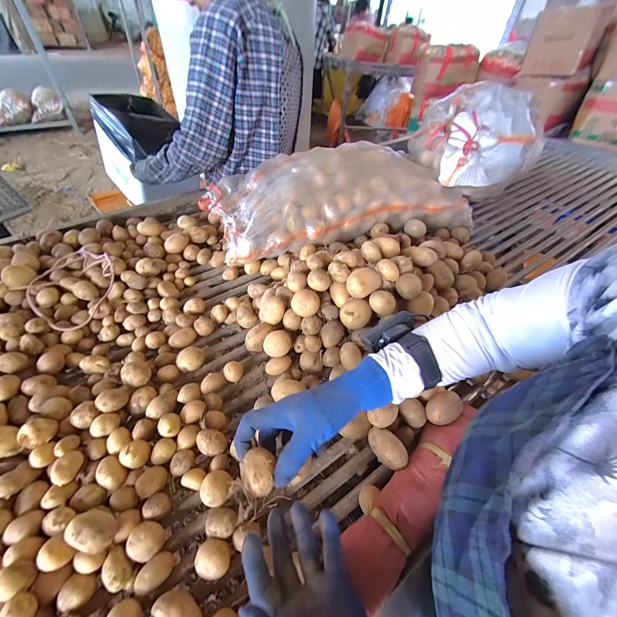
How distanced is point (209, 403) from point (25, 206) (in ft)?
3.84

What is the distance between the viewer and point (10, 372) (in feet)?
1.53

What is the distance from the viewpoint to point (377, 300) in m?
0.48

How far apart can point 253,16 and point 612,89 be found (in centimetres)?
173.2

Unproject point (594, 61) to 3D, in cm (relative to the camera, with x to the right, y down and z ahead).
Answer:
(156.7, -135.1, 156.8)

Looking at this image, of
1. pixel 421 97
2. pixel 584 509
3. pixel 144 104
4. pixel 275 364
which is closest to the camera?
pixel 584 509

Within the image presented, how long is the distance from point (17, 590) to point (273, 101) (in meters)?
1.02

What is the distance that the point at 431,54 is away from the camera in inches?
72.43

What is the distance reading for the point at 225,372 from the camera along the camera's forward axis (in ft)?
1.64

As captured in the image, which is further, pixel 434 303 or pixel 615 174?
pixel 615 174

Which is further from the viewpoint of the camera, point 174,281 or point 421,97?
point 421,97

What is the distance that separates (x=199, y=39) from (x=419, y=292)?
0.78 meters

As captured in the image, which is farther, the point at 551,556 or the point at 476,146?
the point at 476,146

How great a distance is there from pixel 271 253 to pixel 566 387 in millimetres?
572

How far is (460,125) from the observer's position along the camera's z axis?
68.5 centimetres

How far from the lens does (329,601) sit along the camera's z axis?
258 mm

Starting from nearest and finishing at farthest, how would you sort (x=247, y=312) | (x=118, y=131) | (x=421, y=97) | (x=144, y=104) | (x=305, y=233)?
(x=247, y=312)
(x=305, y=233)
(x=118, y=131)
(x=144, y=104)
(x=421, y=97)

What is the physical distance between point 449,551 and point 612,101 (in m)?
2.06

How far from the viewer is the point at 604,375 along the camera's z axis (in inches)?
6.77

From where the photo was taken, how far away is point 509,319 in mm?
292

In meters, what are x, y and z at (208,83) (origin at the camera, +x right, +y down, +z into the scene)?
(-0.247, -0.555, 0.707)

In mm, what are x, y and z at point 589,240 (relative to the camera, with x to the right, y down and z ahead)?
(827, -200, 842)

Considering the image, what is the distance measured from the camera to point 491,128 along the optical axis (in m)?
0.66
